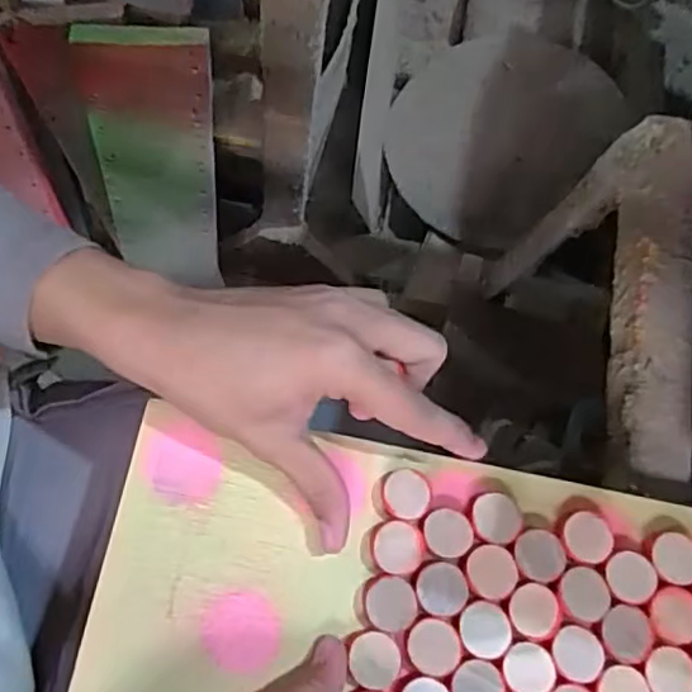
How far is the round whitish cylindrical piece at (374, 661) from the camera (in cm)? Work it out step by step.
Edge pixels: (374, 630), (374, 690)
True size ≈ 2.5 cm
Size in pixels = 690 − 630 = 60 px
Focal length ≈ 710 px
Depth = focal length × true size ÷ size in pixels = 710 × 2.5 ÷ 60 = 29.6 cm
